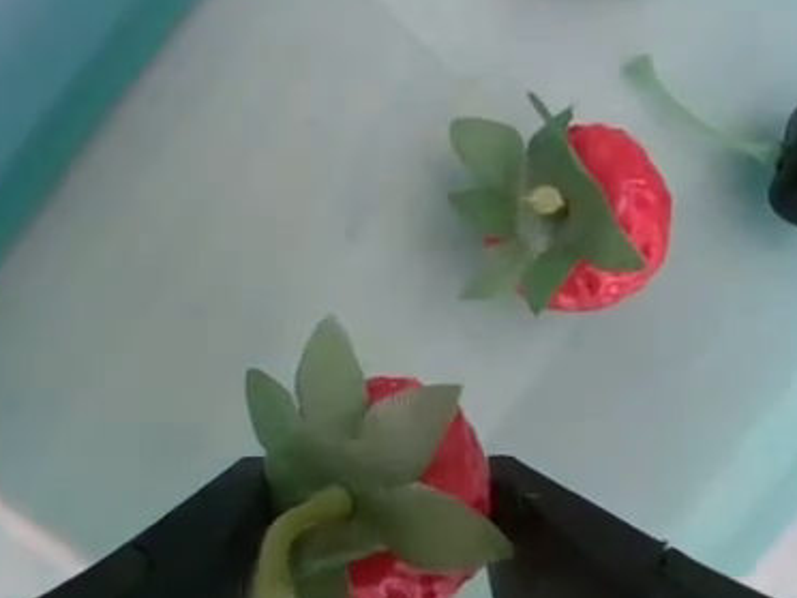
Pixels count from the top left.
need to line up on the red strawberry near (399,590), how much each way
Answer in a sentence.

You'd go 0.1 cm right and 0.2 cm down.

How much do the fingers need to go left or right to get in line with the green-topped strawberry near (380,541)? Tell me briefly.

Estimate: 0.2 cm left.

